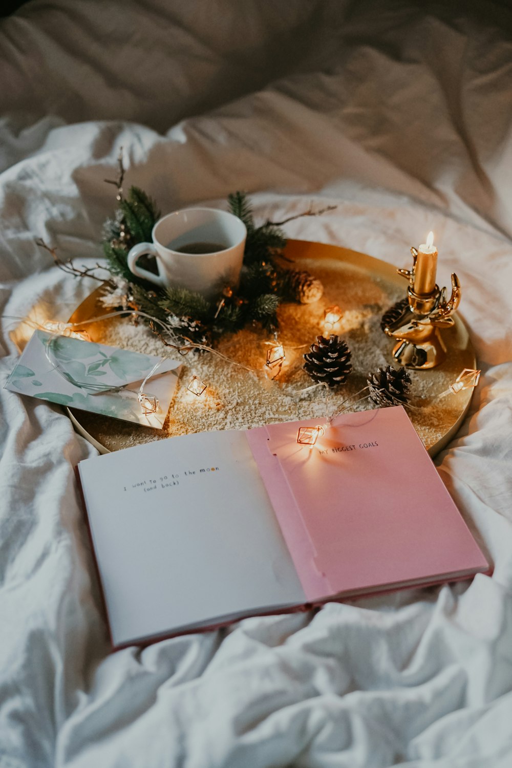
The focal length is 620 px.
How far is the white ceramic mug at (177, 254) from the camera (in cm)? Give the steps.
Edges: (128, 254), (244, 253)
Physical span ≈ 14.8 cm
Apparent span = sqrt((244 - 128)^2 + (254 - 253)^2) = 116 px
Depth = focal length * physical span / apparent span = 620 * 14.8 / 116 = 79.1 cm
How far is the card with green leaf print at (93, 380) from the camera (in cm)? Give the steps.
Edges: (17, 360), (172, 398)
Physical span ≈ 18.8 cm
Apparent span = sqrt((172 - 17)^2 + (398 - 360)^2) = 160 px
Depth = focal length * physical span / apparent span = 620 * 18.8 / 160 = 72.8 cm
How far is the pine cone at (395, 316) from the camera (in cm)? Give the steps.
Edges: (380, 325), (408, 301)
Physical span ≈ 4.8 cm
Apparent span = sqrt((408 - 380)^2 + (325 - 301)^2) = 37 px
Depth = focal length * physical span / apparent span = 620 * 4.8 / 37 = 80.4 cm
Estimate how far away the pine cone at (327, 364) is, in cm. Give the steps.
Edges: (330, 335), (330, 387)
Physical span ≈ 6.0 cm
Apparent span = 387 - 335 = 52 px
Depth = focal length * physical span / apparent span = 620 * 6.0 / 52 = 71.5 cm
